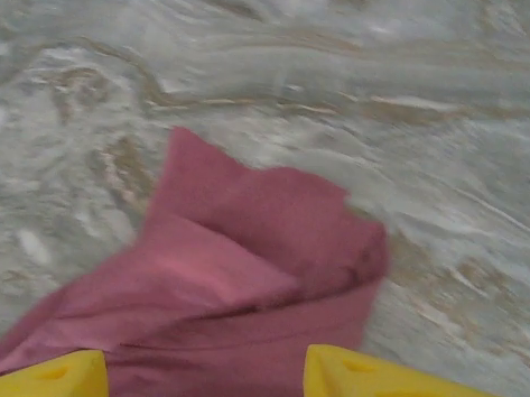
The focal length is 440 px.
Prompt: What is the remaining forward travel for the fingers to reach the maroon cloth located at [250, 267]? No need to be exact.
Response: About 0.13m

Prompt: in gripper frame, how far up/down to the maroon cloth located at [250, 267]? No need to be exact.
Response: Down: 0.06m

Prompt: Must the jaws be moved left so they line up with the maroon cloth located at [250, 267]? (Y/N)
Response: N

